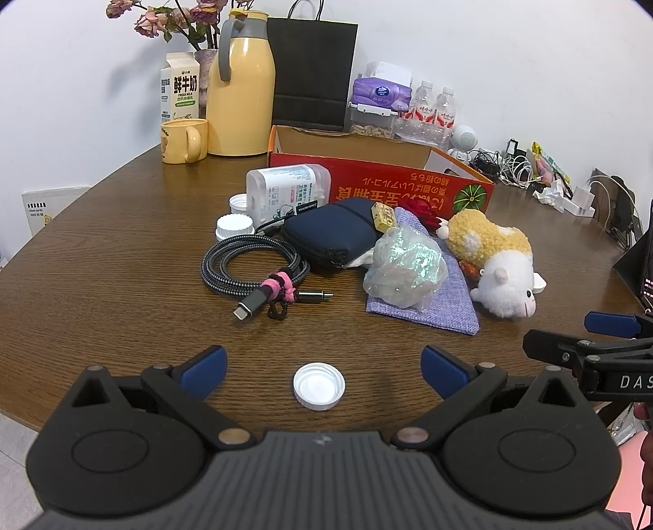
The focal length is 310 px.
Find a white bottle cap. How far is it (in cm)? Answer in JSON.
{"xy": [318, 383], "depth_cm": 17.4}
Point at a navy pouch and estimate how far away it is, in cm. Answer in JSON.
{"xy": [332, 234], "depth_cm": 26.3}
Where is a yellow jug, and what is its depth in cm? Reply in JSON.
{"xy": [241, 74], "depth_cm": 46.8}
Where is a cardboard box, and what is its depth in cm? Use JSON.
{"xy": [382, 170], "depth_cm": 36.4}
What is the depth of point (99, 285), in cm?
22.0
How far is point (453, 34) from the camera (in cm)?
61.2
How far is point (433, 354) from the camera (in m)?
0.123
